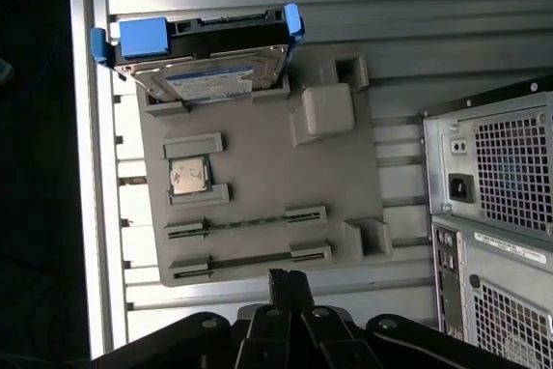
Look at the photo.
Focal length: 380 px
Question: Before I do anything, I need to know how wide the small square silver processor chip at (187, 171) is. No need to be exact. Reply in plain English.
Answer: The small square silver processor chip at (187, 171) measures 3 cm across.

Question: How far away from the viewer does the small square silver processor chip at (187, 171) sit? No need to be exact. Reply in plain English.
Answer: The z-distance from the camera to the small square silver processor chip at (187, 171) is 35 cm.

